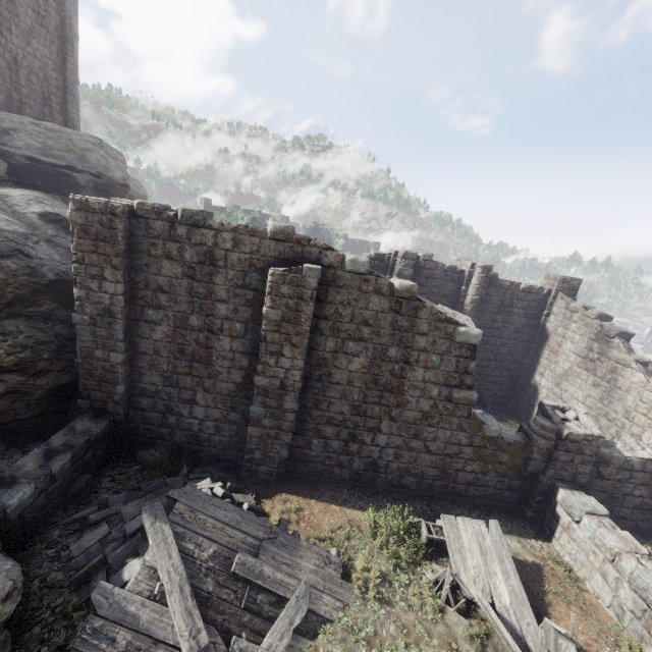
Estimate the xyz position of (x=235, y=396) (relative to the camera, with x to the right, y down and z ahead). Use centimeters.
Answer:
(-271, 213, 980)

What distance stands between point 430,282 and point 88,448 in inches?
652

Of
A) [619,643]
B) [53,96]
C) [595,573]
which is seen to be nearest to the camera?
[619,643]

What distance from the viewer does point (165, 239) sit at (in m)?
8.55

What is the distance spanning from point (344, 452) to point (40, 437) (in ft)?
31.3

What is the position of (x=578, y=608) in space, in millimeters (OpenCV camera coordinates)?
(6094, 6832, 7879)

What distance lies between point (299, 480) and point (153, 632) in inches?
220

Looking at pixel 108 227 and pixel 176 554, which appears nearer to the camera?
pixel 176 554

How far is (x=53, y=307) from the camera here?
9.57 metres

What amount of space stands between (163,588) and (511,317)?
19536mm

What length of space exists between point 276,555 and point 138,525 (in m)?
3.12

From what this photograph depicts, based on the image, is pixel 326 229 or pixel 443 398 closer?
pixel 443 398

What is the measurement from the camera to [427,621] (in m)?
6.92

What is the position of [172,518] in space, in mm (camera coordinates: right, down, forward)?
(-3070, 3845, 6527)

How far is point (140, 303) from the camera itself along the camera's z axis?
905cm

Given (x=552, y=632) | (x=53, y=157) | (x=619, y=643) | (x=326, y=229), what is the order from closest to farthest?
(x=552, y=632) → (x=619, y=643) → (x=53, y=157) → (x=326, y=229)

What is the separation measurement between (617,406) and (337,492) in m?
12.4

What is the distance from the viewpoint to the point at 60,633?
558 centimetres

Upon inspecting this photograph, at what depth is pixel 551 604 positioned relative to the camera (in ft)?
25.8

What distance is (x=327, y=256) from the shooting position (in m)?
8.69

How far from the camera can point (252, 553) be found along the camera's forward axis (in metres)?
6.75

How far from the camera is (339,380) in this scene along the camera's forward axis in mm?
9672

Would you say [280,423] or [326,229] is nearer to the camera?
[280,423]
